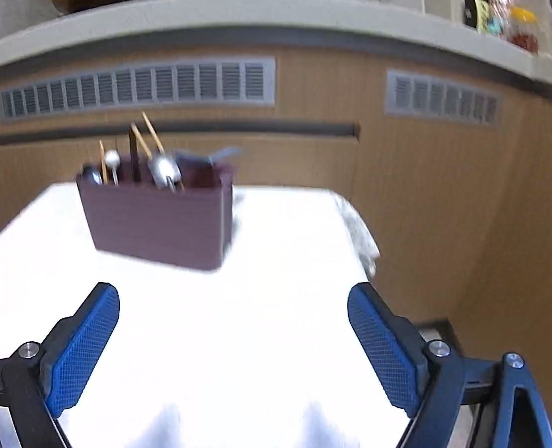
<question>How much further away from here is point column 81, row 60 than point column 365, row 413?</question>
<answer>19.7cm.</answer>
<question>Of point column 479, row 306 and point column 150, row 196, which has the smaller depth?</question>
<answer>Point column 150, row 196.</answer>
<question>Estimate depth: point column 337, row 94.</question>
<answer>47.2cm.</answer>
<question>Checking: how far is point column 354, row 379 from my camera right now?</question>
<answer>23.6cm.</answer>
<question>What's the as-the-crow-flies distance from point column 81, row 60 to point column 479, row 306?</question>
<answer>106.4cm.</answer>
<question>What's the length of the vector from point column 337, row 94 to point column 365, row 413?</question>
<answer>45.3cm.</answer>
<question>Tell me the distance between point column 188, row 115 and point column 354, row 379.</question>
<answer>45.3cm.</answer>
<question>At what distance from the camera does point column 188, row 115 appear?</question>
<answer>47.7cm.</answer>
